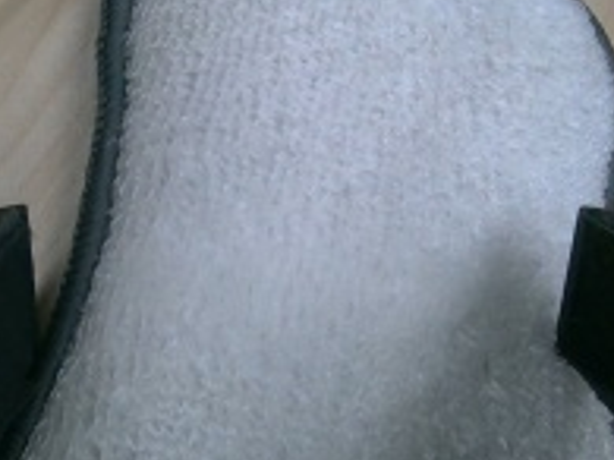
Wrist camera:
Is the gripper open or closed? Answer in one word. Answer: open
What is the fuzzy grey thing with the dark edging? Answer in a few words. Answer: a soft fabric pad
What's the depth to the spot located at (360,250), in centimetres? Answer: 10.2 cm
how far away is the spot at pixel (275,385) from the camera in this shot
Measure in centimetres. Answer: 9.1 cm
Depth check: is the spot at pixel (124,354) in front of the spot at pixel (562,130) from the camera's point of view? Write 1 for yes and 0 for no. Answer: 1
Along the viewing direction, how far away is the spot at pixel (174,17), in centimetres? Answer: 11.2 cm
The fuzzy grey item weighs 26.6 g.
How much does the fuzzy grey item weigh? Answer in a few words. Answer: 26.6 g
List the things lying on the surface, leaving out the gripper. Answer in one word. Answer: pad
